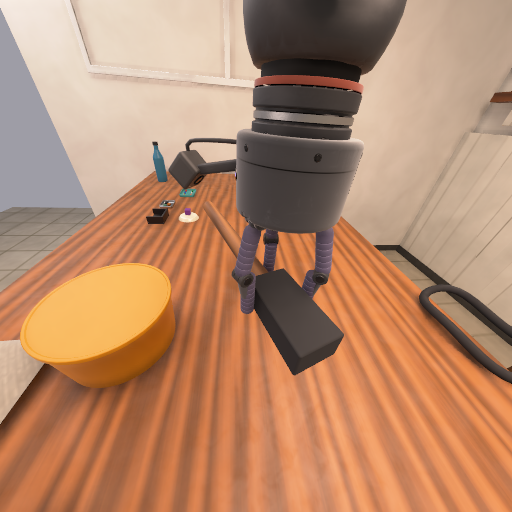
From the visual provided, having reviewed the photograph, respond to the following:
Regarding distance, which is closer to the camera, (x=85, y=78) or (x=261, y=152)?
(x=261, y=152)

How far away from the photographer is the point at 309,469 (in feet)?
1.019

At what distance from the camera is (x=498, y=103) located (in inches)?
64.93

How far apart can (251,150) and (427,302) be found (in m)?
0.729

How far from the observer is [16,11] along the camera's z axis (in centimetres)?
114.2

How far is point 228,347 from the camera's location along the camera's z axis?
46.3 centimetres

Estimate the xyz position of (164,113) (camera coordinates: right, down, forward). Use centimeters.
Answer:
(-70.1, -109.2, 149.2)

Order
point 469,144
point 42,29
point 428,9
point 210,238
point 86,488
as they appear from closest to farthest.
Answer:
point 86,488 < point 210,238 < point 42,29 < point 428,9 < point 469,144

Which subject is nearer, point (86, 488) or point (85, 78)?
point (86, 488)

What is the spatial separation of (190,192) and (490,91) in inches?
103.62

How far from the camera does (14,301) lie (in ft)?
1.740

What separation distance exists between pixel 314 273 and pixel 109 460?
0.435 meters

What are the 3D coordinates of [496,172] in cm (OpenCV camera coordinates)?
(198.8, -69.0, 161.0)

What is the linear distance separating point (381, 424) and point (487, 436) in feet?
0.632

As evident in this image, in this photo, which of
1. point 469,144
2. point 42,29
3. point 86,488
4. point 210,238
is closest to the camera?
point 86,488

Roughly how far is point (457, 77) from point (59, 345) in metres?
2.797

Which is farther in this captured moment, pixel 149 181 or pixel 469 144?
pixel 469 144

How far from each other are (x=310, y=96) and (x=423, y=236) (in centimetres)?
285.6

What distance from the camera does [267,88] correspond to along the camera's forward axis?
10.0cm

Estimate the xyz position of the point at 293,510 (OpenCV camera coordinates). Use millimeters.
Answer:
(53, 362, 277)

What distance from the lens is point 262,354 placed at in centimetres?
45.5

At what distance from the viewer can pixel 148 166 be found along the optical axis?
1692 mm

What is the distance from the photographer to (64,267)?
65.0cm
